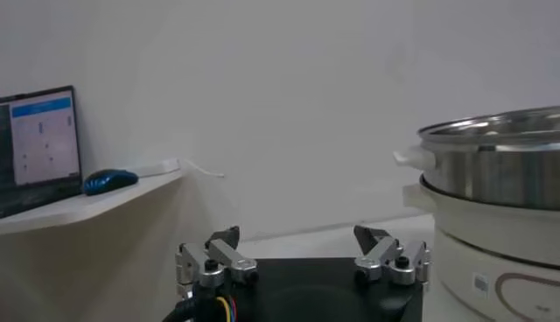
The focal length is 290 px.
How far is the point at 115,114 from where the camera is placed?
704 millimetres

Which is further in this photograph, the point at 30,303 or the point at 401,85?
the point at 30,303

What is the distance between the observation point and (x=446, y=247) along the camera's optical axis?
0.37 metres

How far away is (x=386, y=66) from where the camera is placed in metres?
0.65

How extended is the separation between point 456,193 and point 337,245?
328mm

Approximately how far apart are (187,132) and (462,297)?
61.9 cm

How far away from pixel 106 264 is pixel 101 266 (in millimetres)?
14

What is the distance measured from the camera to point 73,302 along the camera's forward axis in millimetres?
783

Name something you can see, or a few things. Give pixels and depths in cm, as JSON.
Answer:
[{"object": "steamer", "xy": [499, 201], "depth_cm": 28.7}]

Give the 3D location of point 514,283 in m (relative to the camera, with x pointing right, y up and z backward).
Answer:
(0.240, -0.121, -0.293)

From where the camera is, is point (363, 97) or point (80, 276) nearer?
point (363, 97)

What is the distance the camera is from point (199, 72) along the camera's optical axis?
67.9cm

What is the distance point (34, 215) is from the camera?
398 millimetres

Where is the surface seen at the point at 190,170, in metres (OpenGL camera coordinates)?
(-0.222, -0.011, -0.714)

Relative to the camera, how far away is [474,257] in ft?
1.07

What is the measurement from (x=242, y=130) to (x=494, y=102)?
1.901 ft

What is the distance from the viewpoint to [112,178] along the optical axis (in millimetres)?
500
